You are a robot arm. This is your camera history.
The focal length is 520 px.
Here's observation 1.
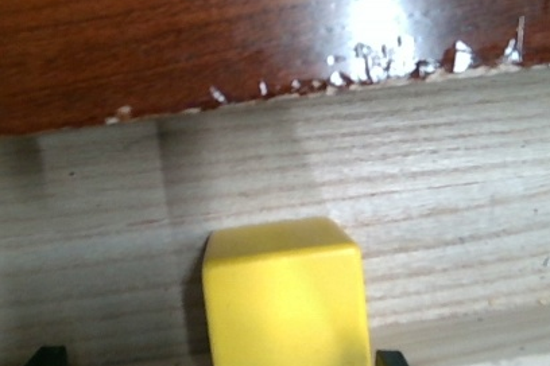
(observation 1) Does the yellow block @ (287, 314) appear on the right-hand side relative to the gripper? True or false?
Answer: True
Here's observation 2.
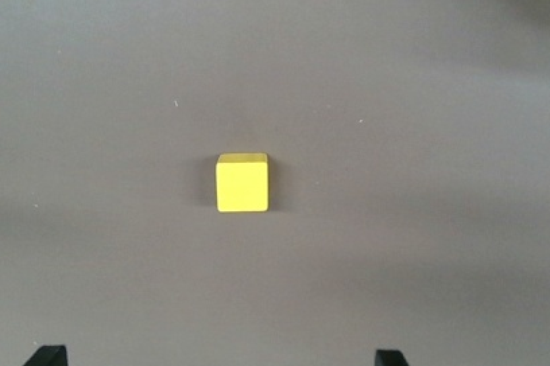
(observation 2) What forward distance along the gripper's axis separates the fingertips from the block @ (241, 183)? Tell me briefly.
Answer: Around 34.7 cm forward.
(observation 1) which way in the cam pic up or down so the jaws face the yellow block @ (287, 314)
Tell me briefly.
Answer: Up.
